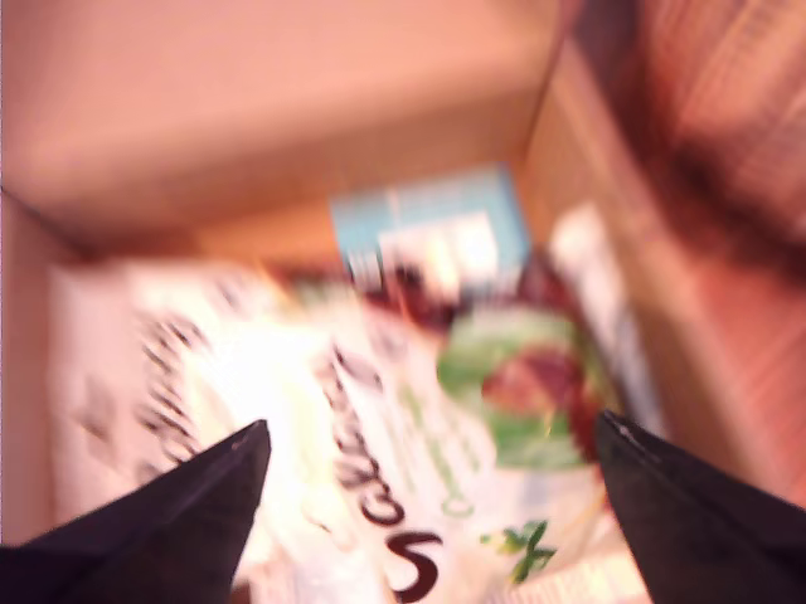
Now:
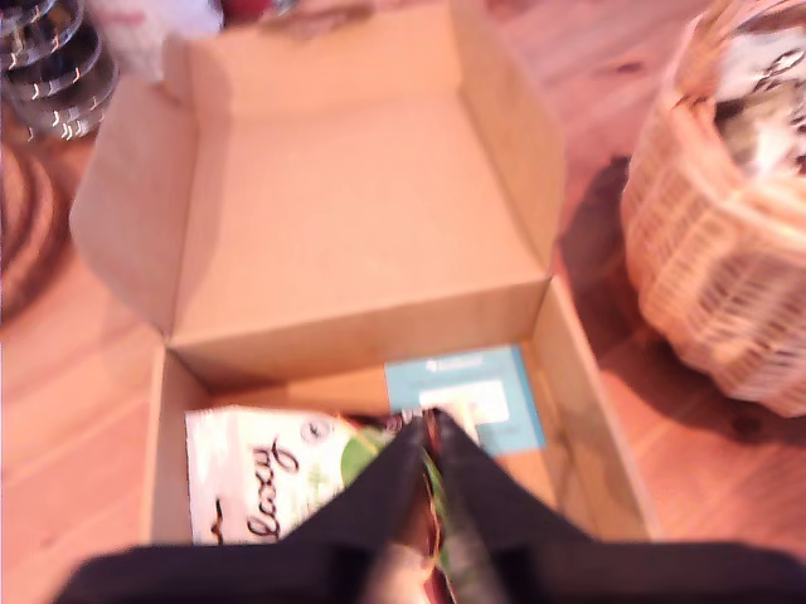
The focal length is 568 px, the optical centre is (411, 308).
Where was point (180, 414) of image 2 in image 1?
[29, 282]
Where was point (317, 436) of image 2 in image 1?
[235, 299]
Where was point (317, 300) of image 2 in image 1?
[209, 98]
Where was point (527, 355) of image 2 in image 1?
[520, 176]
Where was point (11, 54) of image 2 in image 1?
out of view
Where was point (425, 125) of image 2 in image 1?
out of view
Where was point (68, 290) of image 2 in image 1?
out of view
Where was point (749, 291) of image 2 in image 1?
out of view
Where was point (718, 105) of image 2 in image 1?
out of view
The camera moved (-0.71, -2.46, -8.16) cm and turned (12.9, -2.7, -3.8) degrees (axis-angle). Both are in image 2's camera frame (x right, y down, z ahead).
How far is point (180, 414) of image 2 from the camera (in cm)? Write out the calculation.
In image 1: (29, 282)
Lens distortion: small
Corrected for the turn = (29, 282) rotated by (-12.9, 2.7, 3.8) degrees = (61, 386)
Disparity in x = 61 − 180 = -119 px
Pixels from centre = 61 − 411 = -350 px
Depth = (focal length × move right − pixels from centre × move ahead) ÷ disparity = (568 × (-0.71) − (-350) × (-8.16)) ÷ (-119) = (-403.28 − 2856) ÷ (-119) = -3259.28 ÷ (-119) = 27.4 cm
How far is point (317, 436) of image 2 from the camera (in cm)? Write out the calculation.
In image 1: (235, 299)
Lens distortion: small
Corrected for the turn = (235, 299) rotated by (-12.9, 2.7, 3.8) degrees = (258, 417)
Disparity in x = 258 − 317 = -59 px
Pixels from centre = 258 − 411 = -153 px
Depth = (focal length × move right − pixels from centre × move ahead) ÷ disparity = (568 × (-0.71) − (-153) × (-8.16)) ÷ (-59) = (-403.28 − 1248.48) ÷ (-59) = -1651.76 ÷ (-59) = 28.0 cm
